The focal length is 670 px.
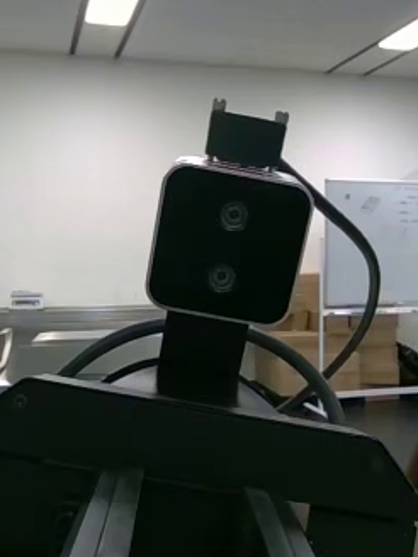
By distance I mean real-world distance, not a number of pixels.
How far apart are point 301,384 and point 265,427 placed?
461.8 cm

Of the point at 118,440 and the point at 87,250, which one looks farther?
the point at 87,250

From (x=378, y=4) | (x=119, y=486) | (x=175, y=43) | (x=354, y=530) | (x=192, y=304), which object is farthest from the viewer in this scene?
(x=175, y=43)

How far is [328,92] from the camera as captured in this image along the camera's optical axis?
5.676 meters

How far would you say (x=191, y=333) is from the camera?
20.4cm

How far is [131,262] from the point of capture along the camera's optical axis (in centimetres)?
503.5

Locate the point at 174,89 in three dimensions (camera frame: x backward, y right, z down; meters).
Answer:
(-5.294, -0.276, -1.497)

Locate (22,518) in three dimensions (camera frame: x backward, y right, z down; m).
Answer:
(-0.157, -0.044, 0.057)

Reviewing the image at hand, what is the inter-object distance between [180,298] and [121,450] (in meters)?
0.049

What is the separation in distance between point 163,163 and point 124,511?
203.04 inches

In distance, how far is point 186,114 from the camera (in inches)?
208.67

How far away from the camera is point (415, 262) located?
192.68 inches

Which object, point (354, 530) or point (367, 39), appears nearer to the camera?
point (354, 530)

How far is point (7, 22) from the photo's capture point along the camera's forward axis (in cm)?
447.2

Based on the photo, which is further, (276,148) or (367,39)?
(367,39)

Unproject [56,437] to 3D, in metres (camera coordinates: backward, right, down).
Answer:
(-0.159, -0.036, 0.038)

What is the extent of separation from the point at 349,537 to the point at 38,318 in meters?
4.695

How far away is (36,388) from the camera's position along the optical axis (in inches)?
6.33

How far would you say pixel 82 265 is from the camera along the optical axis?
16.168ft

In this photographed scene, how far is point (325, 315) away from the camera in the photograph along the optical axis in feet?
15.864

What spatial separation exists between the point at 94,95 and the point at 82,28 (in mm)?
622

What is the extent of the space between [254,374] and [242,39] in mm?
2537

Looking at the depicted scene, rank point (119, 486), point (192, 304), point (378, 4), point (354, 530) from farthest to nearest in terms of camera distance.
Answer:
point (378, 4) → point (192, 304) → point (354, 530) → point (119, 486)
